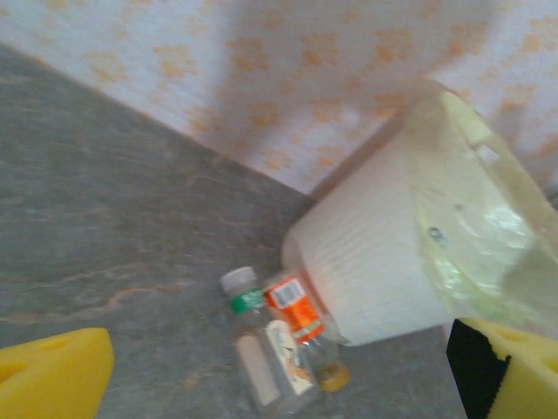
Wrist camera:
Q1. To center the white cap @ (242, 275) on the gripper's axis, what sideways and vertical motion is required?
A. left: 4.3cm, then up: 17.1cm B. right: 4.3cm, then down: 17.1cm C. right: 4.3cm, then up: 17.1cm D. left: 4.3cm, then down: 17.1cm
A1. D

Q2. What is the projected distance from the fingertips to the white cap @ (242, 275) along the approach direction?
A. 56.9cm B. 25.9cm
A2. B

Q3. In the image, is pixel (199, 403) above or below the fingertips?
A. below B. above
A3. A

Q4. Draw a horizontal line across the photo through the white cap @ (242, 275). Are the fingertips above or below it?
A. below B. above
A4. A

